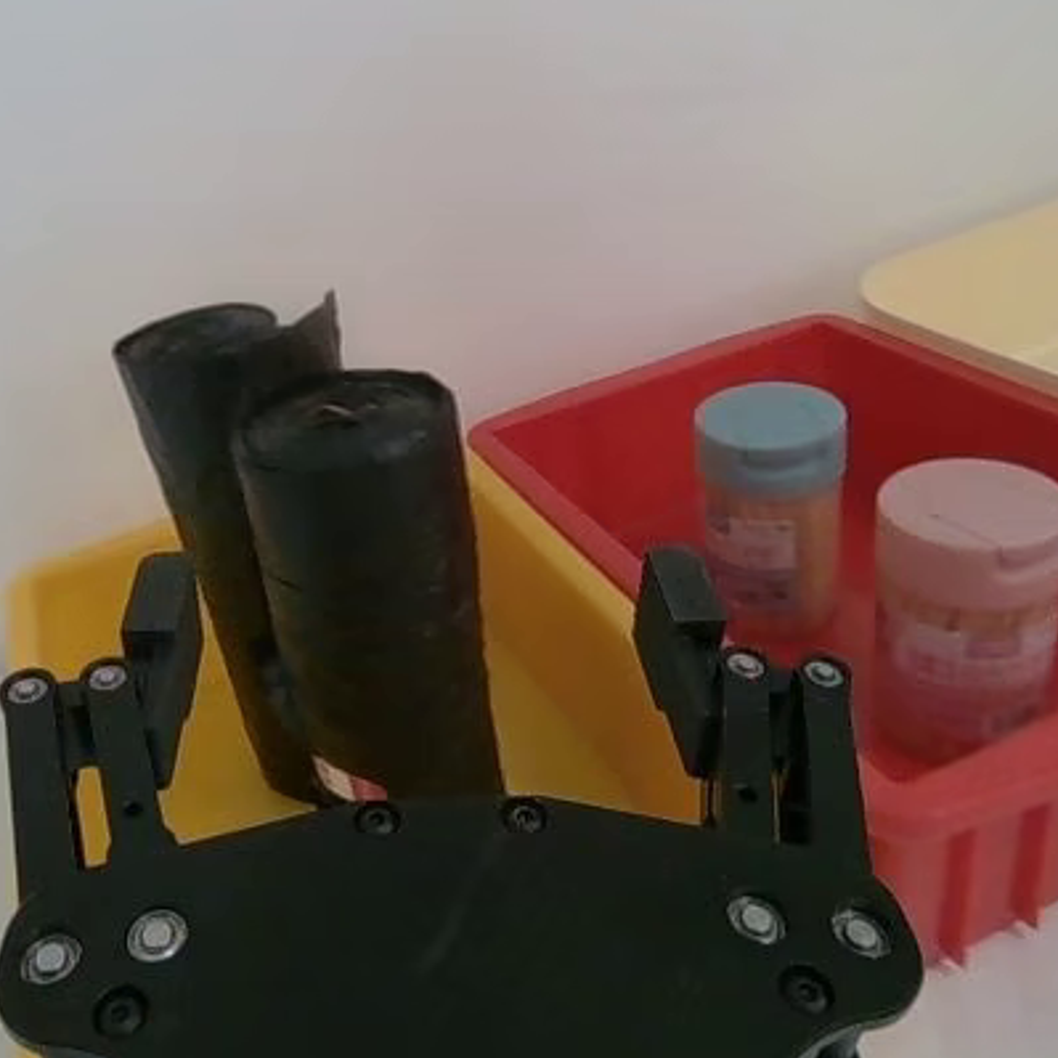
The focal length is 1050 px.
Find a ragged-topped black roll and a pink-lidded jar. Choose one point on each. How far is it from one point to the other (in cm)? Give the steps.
Ragged-topped black roll: pixel (351, 470), depth ≈ 20.8 cm
Pink-lidded jar: pixel (971, 531), depth ≈ 28.3 cm
Difference across the image ≈ 16.5 cm
Depth difference = 28.3 − 20.8 = 7.5 cm
Total distance = √(difference across the image² + depth difference²) = √(16.5² + 7.5²) = 18.1 cm
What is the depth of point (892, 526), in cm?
29.4
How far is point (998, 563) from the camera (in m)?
0.28
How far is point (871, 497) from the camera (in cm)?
43.9
